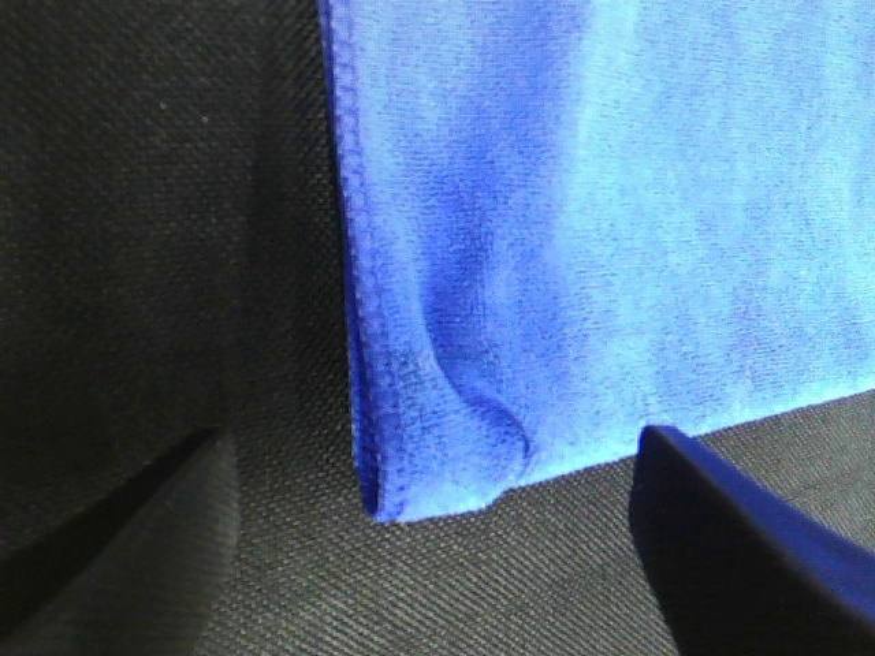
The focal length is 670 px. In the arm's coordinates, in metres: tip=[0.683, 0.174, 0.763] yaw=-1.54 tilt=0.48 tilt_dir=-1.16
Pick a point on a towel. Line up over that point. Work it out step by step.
Towel: at (609, 198)
Where the gripper would land: (391, 436)
Offset right in the image ≈ 0.062 m
Offset up in the image ≈ 0.047 m
Image right, in the arm's axes = (cos(yaw), sin(yaw)) = (cos(-1.54), sin(-1.54)) = (0.031, -1.000)
Image up, in the arm's axes = (-sin(yaw), cos(yaw)) = (1.000, 0.031)
Move = offset right × image right + offset up × image up = 0.062 × (0.031, -1.000) + 0.047 × (1.000, 0.031) = (0.049, -0.061) m
Goal = tip + move = (0.683, 0.174) + (0.049, -0.061) = (0.732, 0.113) m
Distance to move = √(0.049² + (-0.061)²) = 0.078 m
Lined up before moving (within 0.02 m)? 0.078 ≥ 0.02, so no
